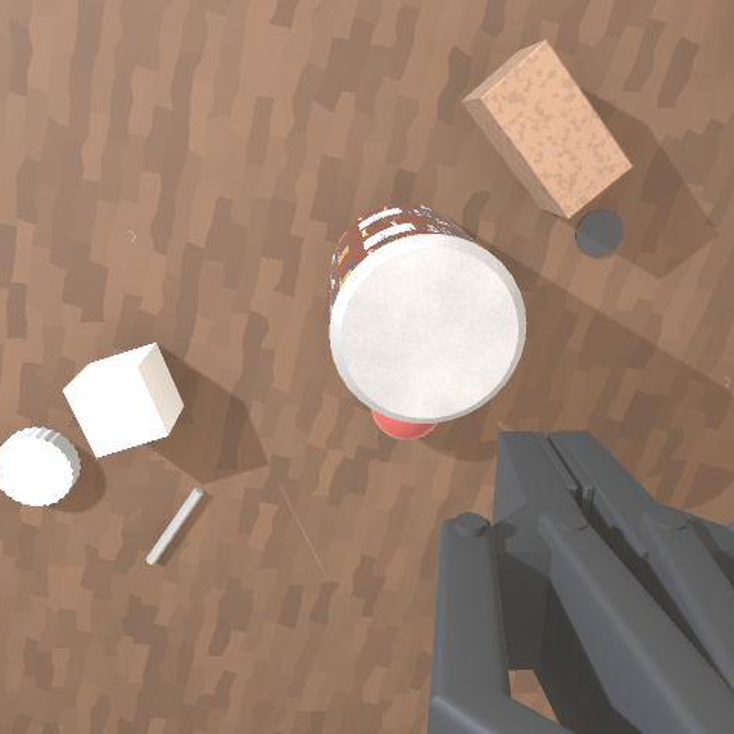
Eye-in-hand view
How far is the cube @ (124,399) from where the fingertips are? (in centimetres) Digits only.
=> 24.2
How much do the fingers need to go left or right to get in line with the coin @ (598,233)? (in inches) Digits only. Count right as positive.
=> +3.5
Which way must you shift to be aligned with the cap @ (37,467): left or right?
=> left
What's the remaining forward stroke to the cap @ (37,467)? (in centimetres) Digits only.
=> 20.8
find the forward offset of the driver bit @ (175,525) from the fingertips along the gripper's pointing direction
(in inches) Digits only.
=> 8.5
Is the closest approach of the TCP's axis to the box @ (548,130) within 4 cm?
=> No
